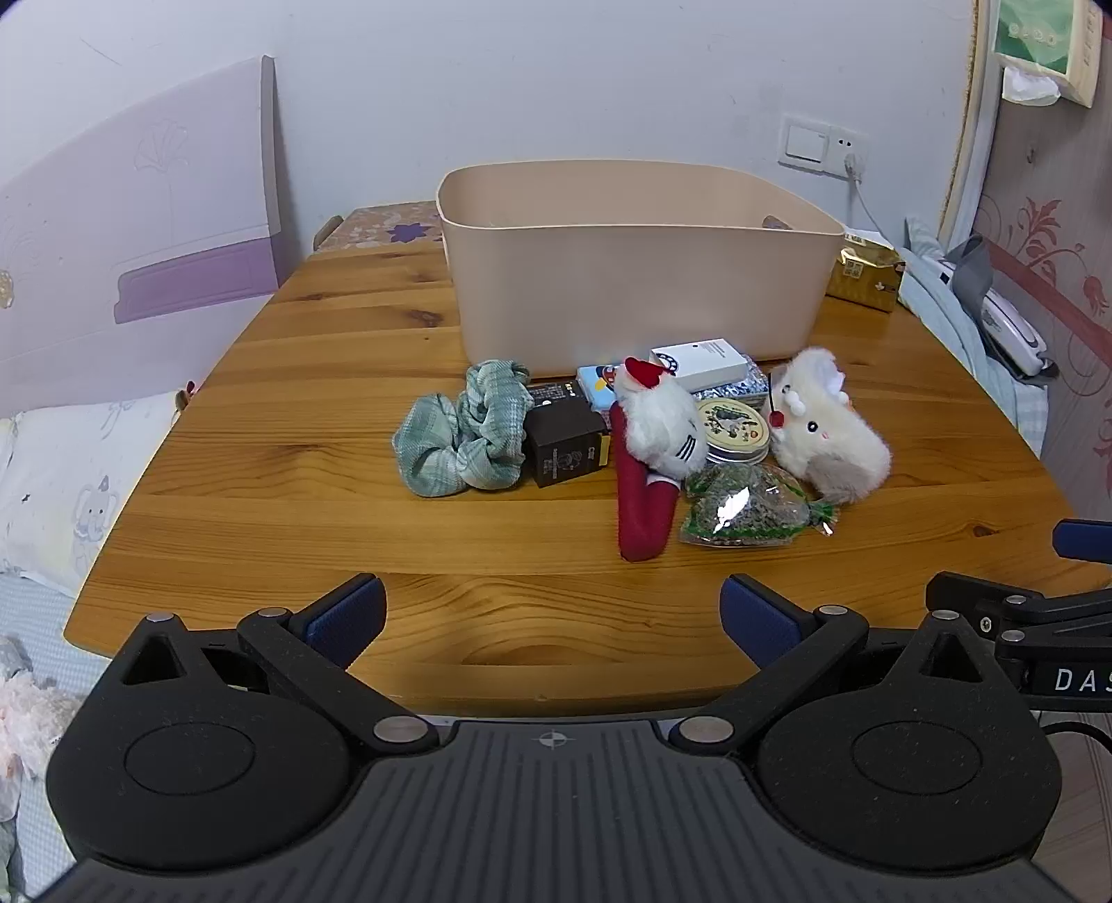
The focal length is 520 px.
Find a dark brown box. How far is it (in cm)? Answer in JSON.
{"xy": [567, 449], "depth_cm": 27.8}
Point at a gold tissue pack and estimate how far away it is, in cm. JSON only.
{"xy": [866, 275], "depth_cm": 45.8}
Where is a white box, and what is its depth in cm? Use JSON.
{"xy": [702, 362], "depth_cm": 31.6}
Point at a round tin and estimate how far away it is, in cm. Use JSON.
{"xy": [734, 431], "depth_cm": 29.4}
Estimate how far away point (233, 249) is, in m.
0.631
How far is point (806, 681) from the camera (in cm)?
6.9
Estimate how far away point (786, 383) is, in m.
0.294
